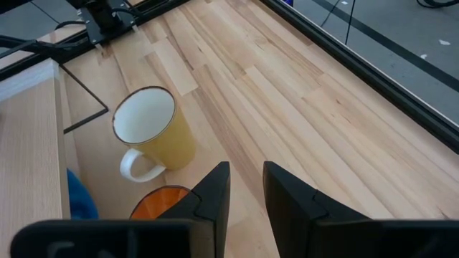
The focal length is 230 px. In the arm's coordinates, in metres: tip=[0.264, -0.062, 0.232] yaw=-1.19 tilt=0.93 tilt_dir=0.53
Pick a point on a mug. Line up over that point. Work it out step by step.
Mug: pixel (150, 125)
Spot straight below the gripper: (272, 239)
Offset right in the picture ≈ -0.148 m
Offset up in the picture ≈ 0.134 m
Picture right, in the arm's axes = (cos(yaw), sin(yaw)) = (cos(-1.19), sin(-1.19)) = (0.372, -0.928)
Picture up, in the arm's axes = (-sin(yaw), cos(yaw)) = (0.928, 0.372)
Move = offset right × picture right + offset up × picture up = -0.148 × (0.372, -0.928) + 0.134 × (0.928, 0.372) = (0.069, 0.187) m
Target = tip + move = (0.264, -0.062) + (0.069, 0.187) = (0.333, 0.125) m
Length of the move = √(0.069² + 0.187²) = 0.199 m
Lined up to begin with (within 0.02 m)? 0.199 ≥ 0.02, so no
